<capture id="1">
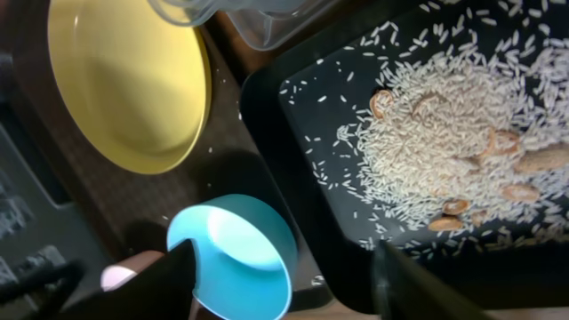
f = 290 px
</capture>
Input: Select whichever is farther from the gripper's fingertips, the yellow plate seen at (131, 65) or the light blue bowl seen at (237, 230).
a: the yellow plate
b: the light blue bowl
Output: a
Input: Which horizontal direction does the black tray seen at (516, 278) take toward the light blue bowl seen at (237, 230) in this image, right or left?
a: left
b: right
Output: a
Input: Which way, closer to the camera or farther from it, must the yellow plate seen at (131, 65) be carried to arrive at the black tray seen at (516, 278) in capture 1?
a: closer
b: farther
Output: a
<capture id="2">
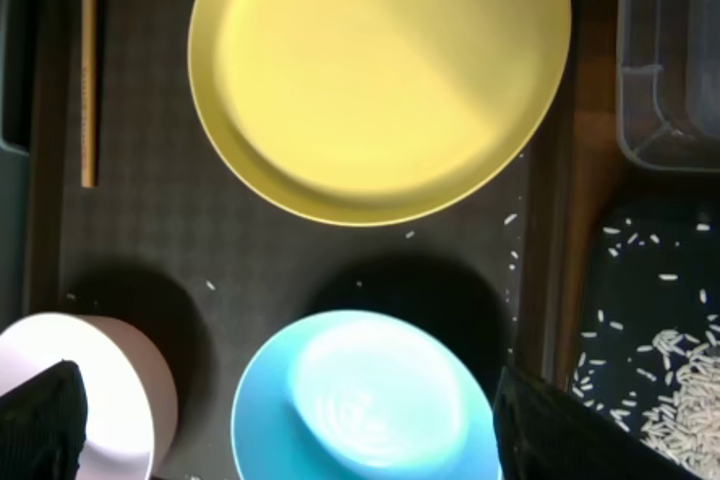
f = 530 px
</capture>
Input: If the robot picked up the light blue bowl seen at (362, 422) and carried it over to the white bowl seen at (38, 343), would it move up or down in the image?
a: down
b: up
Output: b
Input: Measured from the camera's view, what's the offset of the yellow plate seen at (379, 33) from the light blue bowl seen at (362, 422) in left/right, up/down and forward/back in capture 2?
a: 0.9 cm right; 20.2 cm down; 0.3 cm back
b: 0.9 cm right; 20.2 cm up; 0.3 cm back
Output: b
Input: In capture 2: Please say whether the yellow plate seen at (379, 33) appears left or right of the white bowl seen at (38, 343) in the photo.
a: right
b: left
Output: a
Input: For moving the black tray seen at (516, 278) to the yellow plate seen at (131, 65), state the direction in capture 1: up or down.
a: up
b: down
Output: a
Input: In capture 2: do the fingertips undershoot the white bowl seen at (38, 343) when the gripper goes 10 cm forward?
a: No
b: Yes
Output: b
